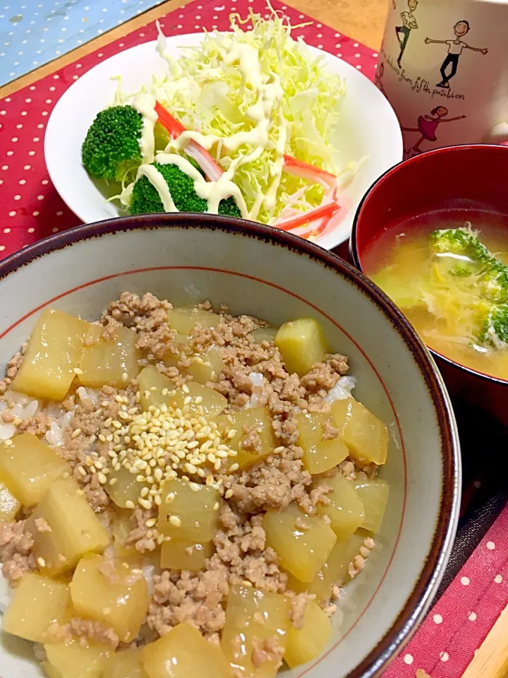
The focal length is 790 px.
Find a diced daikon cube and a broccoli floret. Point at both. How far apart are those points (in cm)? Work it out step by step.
Diced daikon cube: pixel (65, 528), depth ~ 25.6 cm
Broccoli floret: pixel (178, 195), depth ~ 36.7 cm
Difference in the image plane ~ 13.0 cm
Depth difference = 36.7 - 25.6 = 11.1 cm
Total distance = sqrt(difference in the image plane**2 + depth difference**2) = sqrt(13.0**2 + 11.1**2) = 17.1 cm
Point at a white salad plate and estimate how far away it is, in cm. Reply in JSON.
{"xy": [146, 61], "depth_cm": 42.4}
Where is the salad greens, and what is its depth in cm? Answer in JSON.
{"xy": [255, 117], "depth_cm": 39.9}
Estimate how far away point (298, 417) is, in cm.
27.9
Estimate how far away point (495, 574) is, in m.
0.290
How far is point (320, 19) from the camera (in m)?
0.490
